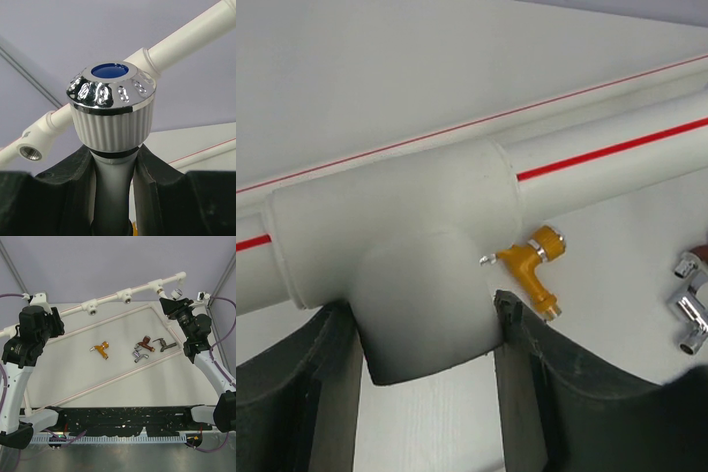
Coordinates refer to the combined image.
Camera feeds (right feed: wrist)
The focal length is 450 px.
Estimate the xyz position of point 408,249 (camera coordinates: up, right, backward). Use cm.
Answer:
(-0.3, -1.5, -10.6)

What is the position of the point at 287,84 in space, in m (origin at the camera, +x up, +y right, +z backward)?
(0.185, -0.226, -0.539)

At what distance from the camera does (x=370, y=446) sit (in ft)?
1.48

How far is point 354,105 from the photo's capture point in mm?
547

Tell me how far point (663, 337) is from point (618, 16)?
1.463 ft

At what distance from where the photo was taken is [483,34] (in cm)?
60.9

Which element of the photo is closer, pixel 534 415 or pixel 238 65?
pixel 534 415

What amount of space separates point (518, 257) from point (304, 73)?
34.5cm

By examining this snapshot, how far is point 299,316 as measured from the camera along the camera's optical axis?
47.1 cm

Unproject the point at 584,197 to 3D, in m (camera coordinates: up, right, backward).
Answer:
(0.011, 0.032, -0.134)

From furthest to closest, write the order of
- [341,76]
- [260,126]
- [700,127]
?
[341,76]
[260,126]
[700,127]

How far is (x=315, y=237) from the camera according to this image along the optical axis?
4.15 inches

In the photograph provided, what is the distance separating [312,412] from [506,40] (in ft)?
2.02

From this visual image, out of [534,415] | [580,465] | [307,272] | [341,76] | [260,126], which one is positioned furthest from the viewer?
[341,76]

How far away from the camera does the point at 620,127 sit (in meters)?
0.14

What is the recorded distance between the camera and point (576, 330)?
0.52m

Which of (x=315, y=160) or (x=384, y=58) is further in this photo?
(x=384, y=58)

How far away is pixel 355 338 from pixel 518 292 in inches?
16.32

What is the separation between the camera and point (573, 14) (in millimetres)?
646

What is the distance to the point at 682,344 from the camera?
0.53 meters

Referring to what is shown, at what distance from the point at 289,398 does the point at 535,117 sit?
0.56 meters

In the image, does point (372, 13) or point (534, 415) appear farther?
point (372, 13)

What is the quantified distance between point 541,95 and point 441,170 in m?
0.52
